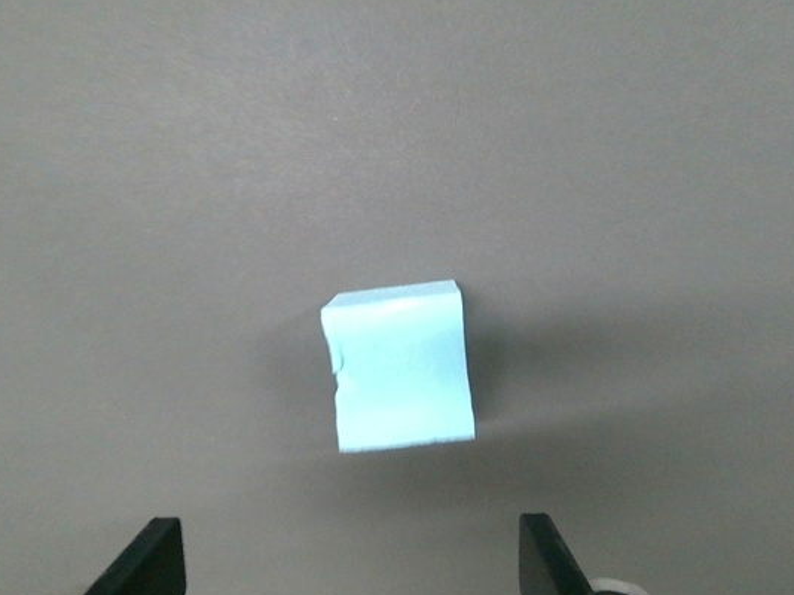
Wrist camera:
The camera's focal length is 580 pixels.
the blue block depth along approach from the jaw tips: 70mm
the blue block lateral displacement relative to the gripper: 13mm to the right
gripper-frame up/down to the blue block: 56mm up
